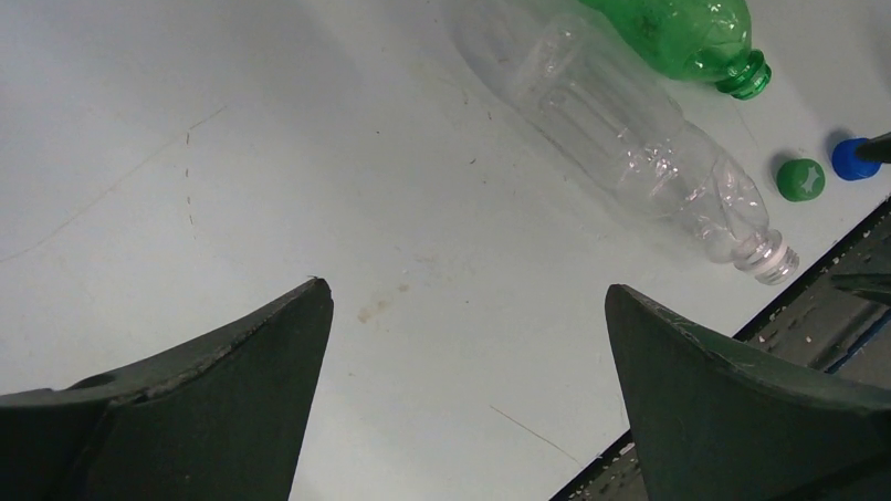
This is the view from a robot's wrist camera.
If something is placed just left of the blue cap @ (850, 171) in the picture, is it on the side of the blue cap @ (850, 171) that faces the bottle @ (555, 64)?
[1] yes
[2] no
1
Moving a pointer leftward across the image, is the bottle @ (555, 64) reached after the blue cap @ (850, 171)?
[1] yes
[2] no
1
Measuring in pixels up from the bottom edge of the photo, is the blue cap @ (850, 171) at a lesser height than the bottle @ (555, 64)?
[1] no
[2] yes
2
